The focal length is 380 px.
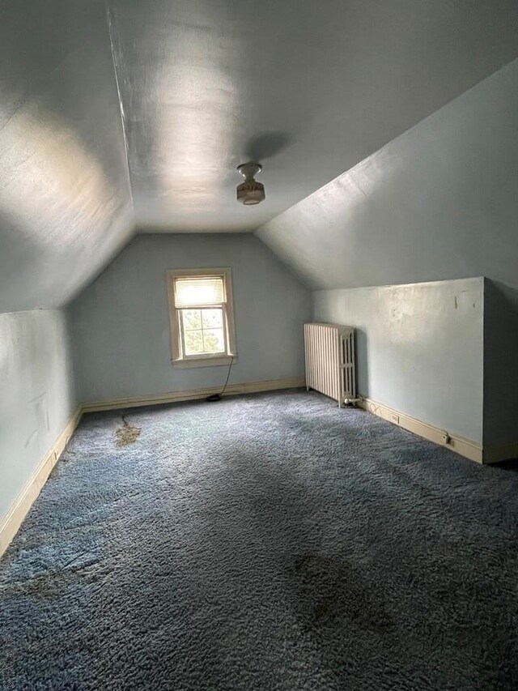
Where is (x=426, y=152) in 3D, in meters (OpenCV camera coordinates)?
(0.95, -1.09, 2.19)

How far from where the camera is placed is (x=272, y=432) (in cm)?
384

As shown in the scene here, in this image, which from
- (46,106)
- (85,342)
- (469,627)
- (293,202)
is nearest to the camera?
(46,106)

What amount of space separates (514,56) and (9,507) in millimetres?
3329

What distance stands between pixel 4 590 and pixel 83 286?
3309 mm

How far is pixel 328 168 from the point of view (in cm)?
270

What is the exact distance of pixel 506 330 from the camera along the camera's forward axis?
2850 mm

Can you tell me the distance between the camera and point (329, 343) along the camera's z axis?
4703mm

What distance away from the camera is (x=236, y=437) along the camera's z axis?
12.3 feet

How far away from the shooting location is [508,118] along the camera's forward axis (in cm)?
170

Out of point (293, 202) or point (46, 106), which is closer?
point (46, 106)

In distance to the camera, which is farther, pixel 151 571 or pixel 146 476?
pixel 146 476

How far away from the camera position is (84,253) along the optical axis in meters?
3.19

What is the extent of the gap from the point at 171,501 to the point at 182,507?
0.44ft

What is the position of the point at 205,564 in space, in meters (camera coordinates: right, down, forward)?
(-0.27, 1.12, 1.98)

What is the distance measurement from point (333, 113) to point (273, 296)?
360cm

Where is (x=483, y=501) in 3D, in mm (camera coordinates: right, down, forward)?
(1412, 977, 2420)

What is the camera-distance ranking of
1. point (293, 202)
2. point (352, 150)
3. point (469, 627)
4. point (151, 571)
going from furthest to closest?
point (293, 202) → point (352, 150) → point (151, 571) → point (469, 627)

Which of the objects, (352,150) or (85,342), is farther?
(85,342)

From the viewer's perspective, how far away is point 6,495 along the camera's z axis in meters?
2.28

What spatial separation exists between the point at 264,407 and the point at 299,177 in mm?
2772

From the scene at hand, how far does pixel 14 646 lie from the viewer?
5.08ft

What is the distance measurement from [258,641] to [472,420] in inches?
90.3
